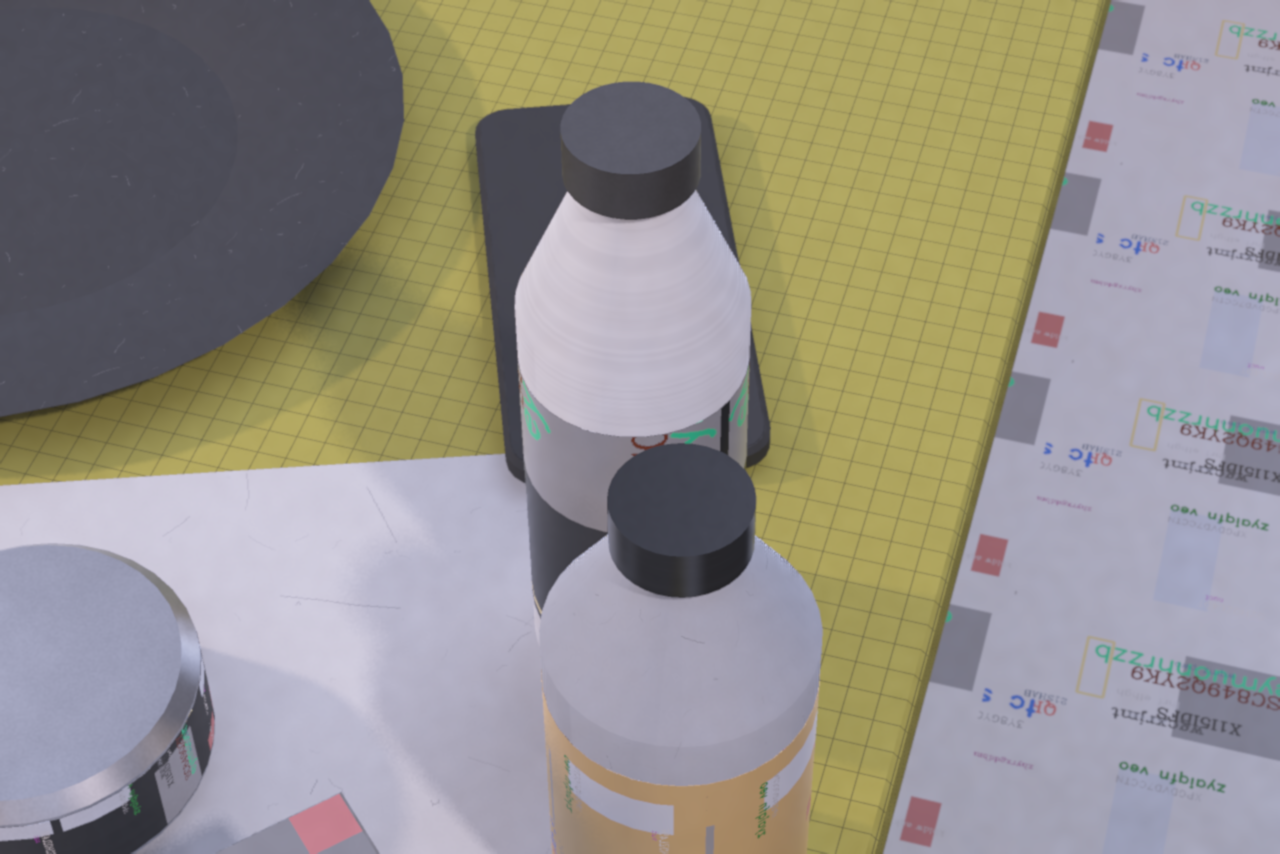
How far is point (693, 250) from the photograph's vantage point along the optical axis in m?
0.555

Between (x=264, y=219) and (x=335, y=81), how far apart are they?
0.063 meters

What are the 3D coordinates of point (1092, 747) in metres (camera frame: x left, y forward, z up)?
(-0.310, 1.743, -0.219)

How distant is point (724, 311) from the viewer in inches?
22.28

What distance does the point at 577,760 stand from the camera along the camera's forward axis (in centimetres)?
54.1

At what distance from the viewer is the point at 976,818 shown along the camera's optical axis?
5.592 feet

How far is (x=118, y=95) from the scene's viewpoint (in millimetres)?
806

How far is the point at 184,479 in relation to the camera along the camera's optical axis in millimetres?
702

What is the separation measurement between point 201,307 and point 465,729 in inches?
6.36

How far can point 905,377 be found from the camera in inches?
28.61

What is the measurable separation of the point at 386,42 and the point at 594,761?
337 mm

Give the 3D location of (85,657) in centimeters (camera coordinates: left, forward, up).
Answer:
(13.4, 61.7, -5.6)

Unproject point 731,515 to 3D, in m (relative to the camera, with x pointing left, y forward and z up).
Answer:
(-0.018, 0.507, -0.018)

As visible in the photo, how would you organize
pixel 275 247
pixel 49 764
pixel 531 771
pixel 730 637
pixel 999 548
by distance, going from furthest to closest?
1. pixel 999 548
2. pixel 275 247
3. pixel 531 771
4. pixel 49 764
5. pixel 730 637

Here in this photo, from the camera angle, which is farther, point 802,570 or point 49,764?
point 802,570

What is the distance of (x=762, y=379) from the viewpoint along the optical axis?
72.7 centimetres

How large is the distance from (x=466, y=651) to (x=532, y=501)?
0.063 m

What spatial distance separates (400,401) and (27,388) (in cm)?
10.3

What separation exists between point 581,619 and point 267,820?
14.0 cm

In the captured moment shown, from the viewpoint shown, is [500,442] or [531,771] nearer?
[531,771]

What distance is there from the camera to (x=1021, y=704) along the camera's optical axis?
5.799 feet

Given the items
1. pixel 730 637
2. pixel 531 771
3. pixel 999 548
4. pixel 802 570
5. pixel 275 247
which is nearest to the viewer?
pixel 730 637
